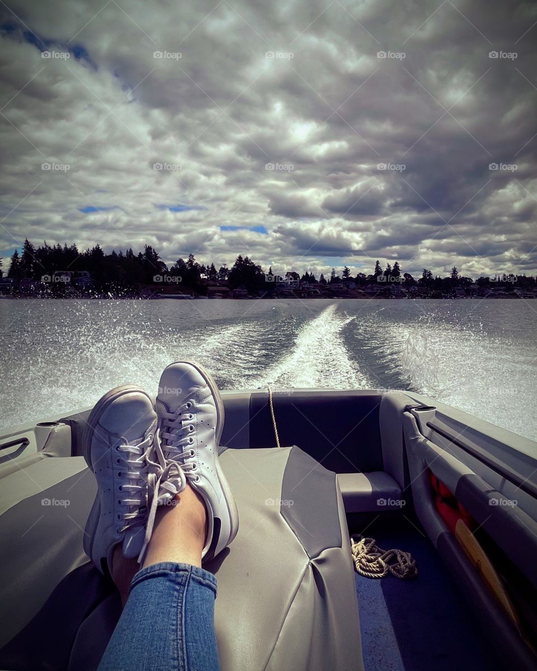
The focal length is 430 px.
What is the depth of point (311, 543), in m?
0.71
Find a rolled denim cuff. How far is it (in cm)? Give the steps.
Position in the image: (177, 574)
Edge pixels: (138, 571), (215, 577)
Size in the image = √((215 − 138)² + (577 − 571)²) = 77 px
Actual size ≈ 10.5 cm
Distance = focal length × actual size / size in the image = 430 × 10.5 / 77 = 58.6 cm
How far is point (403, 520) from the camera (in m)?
1.12
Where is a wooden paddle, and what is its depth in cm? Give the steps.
Position in the image: (486, 570)
Edge pixels: (457, 520), (524, 638)
Size in the image = √((524 − 457)² + (638 − 520)²) = 136 px
Actual size ≈ 24.8 cm
Distance = focal length × actual size / size in the image = 430 × 24.8 / 136 = 78.4 cm
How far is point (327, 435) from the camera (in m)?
1.23
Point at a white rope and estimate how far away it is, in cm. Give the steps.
Position in the image: (381, 560)
Edge pixels: (351, 550), (417, 571)
Size in the image = √((417 − 351)² + (571 − 550)²) = 69 px
Actual size ≈ 16.2 cm
Distance = focal length × actual size / size in the image = 430 × 16.2 / 69 = 101.0 cm
